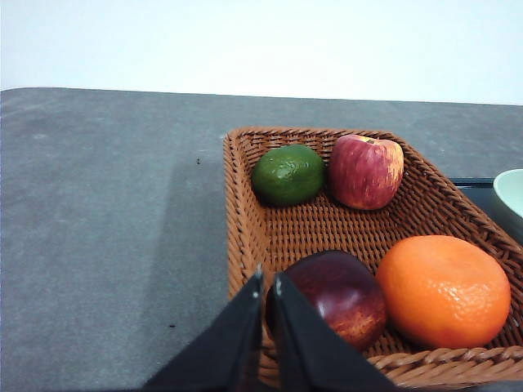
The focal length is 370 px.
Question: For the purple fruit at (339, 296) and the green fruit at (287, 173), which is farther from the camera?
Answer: Farther: the green fruit

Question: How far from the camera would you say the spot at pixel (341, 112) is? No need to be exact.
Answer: Depth: 68 cm.

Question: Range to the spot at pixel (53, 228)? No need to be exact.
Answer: It's 34 cm away.

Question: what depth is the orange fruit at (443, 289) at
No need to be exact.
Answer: That's 21 cm.

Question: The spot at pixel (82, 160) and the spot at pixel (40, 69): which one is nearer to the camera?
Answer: It looks like the spot at pixel (82, 160) is nearer.

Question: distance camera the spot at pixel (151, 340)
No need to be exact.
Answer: It's roughly 24 cm from the lens.

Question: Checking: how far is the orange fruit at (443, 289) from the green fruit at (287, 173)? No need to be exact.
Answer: I get 17 cm.

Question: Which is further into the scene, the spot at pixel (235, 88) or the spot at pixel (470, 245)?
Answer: The spot at pixel (235, 88).

